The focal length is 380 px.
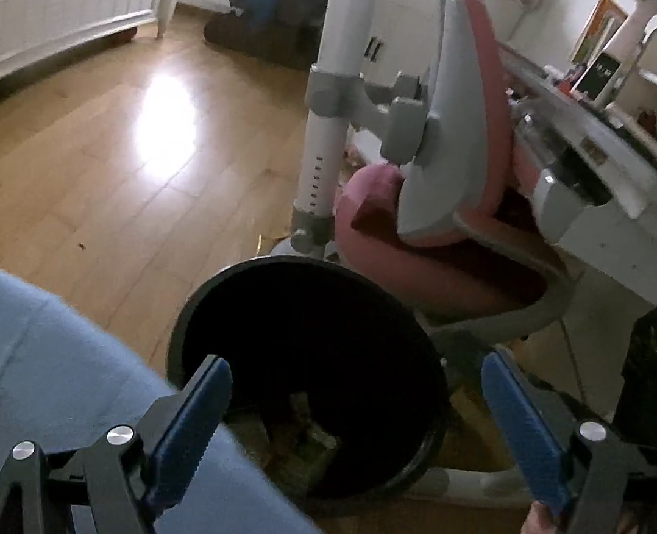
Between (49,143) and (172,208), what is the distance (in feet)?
1.935

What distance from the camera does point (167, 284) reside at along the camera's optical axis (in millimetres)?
861

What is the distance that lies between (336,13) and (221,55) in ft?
6.527

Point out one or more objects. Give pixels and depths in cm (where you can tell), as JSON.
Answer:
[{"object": "white bed", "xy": [29, 11]}, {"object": "black bin", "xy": [303, 292], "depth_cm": 44.4}, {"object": "wood floor", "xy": [90, 156], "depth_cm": 104.4}]

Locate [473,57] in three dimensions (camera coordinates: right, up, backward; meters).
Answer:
(0.173, 0.256, -0.382)

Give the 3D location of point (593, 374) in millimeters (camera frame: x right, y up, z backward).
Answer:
(535, -224, -602)

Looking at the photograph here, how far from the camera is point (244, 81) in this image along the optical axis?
186.6cm

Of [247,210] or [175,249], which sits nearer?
[175,249]

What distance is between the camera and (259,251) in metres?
1.056

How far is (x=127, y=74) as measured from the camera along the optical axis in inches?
59.63

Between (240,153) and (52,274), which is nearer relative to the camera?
(52,274)

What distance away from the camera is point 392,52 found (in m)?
1.896

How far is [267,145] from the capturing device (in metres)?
1.469

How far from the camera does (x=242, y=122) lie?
5.064ft

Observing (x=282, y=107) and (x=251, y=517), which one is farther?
(x=282, y=107)

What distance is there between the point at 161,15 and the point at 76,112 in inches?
48.16

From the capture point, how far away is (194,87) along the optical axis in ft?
5.360

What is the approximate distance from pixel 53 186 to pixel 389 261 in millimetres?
1017
